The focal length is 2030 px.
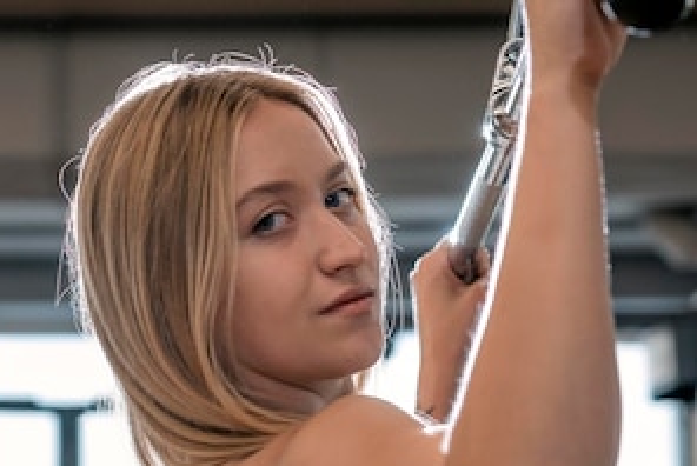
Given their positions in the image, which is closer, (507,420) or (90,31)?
(507,420)

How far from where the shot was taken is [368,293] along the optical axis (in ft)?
3.57

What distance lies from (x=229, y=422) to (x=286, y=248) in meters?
0.11

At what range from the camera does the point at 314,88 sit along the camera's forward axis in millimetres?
1237

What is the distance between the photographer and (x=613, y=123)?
245 inches

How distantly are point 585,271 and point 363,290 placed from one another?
26 cm

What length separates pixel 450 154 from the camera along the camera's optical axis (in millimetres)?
6202

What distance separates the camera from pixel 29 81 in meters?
6.33

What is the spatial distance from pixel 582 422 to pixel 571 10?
0.17 meters

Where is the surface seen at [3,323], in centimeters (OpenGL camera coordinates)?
(-138, -36, -810)

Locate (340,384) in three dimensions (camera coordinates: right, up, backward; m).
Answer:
(0.00, -0.09, -1.18)

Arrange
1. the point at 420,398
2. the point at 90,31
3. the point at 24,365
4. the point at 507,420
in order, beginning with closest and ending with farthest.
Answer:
the point at 507,420, the point at 420,398, the point at 90,31, the point at 24,365

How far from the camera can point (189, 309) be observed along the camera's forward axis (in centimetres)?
109

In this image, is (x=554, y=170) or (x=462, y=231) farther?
(x=462, y=231)

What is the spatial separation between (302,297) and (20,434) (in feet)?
22.8

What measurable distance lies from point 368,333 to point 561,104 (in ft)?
0.88

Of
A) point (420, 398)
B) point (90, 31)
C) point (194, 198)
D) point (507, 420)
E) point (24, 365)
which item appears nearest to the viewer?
point (507, 420)

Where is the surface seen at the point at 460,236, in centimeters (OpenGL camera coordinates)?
(7, 0, -125)

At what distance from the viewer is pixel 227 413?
1.10m

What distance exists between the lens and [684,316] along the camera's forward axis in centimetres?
773

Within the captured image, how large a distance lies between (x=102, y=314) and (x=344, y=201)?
0.15 meters

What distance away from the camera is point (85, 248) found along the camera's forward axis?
1143 millimetres

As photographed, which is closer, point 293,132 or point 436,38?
point 293,132
